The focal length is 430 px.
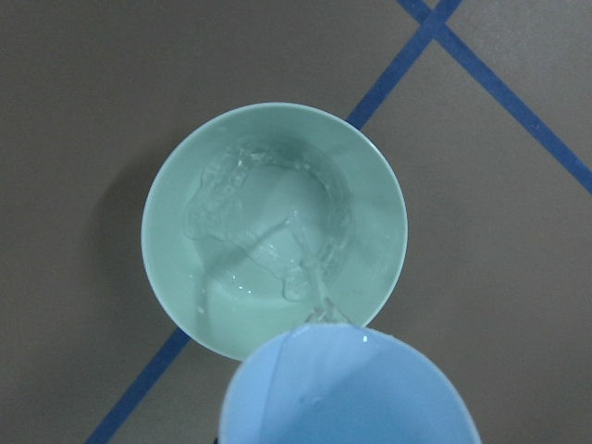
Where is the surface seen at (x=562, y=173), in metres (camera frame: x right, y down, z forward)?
(0.163, -0.029, 0.260)

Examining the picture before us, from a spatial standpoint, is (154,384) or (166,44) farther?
(154,384)

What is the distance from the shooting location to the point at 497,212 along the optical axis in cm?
25.7

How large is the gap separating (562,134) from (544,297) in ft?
0.33

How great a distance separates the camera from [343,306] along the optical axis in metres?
0.22

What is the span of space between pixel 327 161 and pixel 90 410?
0.19 meters

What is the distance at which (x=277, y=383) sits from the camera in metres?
0.15

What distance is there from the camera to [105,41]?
21.1 cm

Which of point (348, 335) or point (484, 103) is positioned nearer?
point (348, 335)

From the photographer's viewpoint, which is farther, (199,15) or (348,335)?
(199,15)

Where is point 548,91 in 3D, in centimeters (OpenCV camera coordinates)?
(14.9, -7.6, 25.0)

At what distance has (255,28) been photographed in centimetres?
22.0

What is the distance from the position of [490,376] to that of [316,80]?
0.21 meters

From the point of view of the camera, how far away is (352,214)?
0.23 meters

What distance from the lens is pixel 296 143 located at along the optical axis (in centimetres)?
21.8

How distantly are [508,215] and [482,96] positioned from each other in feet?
0.24

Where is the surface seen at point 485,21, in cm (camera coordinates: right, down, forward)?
(10.6, -11.1, 23.8)

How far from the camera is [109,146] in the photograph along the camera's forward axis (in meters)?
0.22

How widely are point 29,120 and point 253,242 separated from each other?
0.418ft

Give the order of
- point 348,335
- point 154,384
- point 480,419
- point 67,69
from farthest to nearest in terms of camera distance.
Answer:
point 480,419 → point 154,384 → point 67,69 → point 348,335

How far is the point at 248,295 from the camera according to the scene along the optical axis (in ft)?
0.77

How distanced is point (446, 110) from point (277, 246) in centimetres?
12.3

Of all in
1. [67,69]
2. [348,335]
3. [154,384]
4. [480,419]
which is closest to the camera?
[348,335]
